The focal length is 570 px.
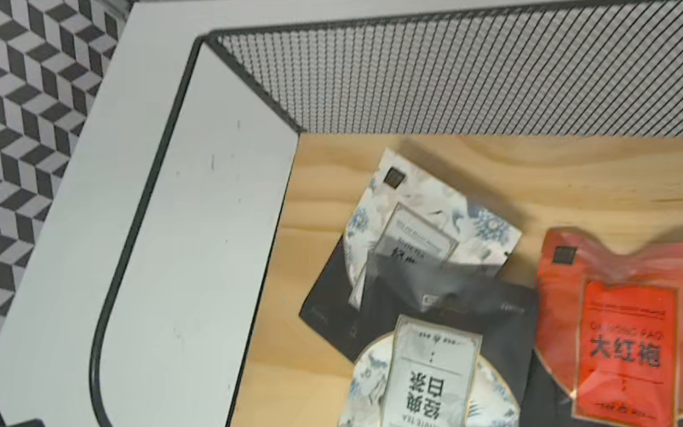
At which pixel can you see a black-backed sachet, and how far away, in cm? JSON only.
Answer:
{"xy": [484, 317], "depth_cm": 24.3}

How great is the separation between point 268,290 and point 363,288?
2.18 inches

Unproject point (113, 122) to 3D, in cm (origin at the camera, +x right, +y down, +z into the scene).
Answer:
(-23.4, -9.2, 61.6)

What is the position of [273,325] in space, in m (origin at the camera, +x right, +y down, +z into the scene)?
(-0.031, 0.050, 0.294)

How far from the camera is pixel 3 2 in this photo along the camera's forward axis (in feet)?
2.14

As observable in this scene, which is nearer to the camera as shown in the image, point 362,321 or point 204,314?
point 362,321

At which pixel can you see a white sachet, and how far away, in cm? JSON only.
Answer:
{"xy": [431, 412], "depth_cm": 24.4}

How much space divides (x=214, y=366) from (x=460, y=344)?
0.29 m

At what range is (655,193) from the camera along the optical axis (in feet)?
0.77

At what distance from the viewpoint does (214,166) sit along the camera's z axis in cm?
54.3

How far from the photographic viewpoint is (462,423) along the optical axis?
0.24 m

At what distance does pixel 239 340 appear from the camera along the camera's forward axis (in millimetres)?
480

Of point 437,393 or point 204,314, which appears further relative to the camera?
point 204,314

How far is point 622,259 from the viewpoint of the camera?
9.05 inches

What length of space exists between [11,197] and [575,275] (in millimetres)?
672

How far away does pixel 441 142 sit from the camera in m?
0.28

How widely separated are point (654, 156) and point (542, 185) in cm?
4.9

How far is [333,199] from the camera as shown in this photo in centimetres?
29.8

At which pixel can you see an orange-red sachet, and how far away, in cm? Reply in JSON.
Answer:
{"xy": [629, 361], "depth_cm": 21.4}
